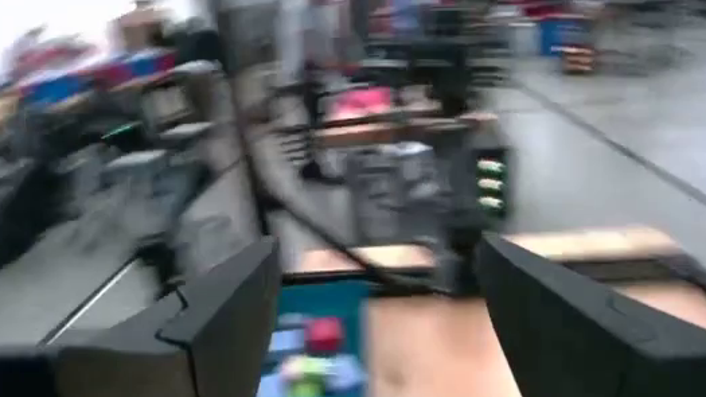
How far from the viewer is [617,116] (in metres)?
4.341

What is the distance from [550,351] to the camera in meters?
0.079

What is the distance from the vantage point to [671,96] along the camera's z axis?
4.664 meters

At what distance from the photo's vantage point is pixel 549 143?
12.926 ft

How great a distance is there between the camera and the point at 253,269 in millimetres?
84

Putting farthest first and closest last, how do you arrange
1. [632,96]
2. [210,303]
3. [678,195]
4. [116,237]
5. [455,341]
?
[632,96] > [116,237] > [678,195] > [455,341] > [210,303]

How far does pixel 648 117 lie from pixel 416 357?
4543 millimetres

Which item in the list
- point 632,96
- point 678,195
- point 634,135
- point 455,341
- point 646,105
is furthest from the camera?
point 632,96

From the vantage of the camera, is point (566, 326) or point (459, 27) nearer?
point (566, 326)

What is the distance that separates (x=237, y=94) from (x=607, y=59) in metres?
6.233

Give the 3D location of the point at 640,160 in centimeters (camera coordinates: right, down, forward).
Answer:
(219.0, -28.9, 333.6)

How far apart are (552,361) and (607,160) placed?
388.9 centimetres

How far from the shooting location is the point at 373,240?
7.943 feet

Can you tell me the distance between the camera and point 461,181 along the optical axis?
2.751ft

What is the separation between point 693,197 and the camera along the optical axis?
273.4 centimetres

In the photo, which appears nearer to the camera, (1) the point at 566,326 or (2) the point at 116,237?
(1) the point at 566,326

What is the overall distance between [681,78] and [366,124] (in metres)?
4.976

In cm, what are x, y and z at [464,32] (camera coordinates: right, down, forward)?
(14.8, -22.1, 57.4)

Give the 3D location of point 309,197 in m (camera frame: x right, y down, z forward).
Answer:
(-0.263, -0.011, 2.651)

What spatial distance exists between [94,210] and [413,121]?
8.528ft

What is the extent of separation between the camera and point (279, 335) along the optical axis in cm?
72.6

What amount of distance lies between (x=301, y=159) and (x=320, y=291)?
155.2 cm

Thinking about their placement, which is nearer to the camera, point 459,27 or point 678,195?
point 459,27
